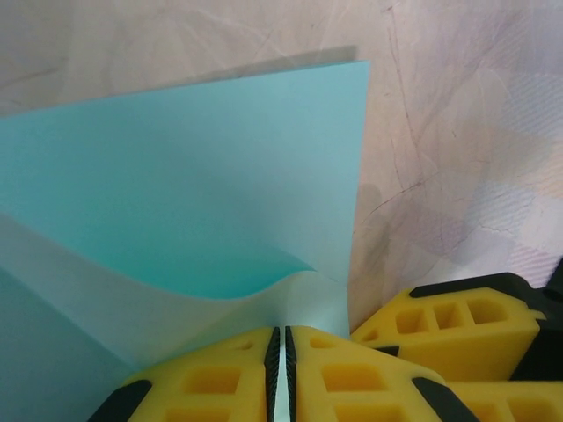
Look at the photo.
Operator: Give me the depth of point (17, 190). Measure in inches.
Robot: 1.8 in.
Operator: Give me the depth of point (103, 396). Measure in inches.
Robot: 2.5 in.
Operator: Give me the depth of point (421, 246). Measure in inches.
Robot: 5.4 in.
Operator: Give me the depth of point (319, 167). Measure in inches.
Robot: 3.2 in.
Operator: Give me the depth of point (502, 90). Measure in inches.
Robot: 5.3 in.
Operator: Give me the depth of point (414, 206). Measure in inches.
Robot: 4.7 in.
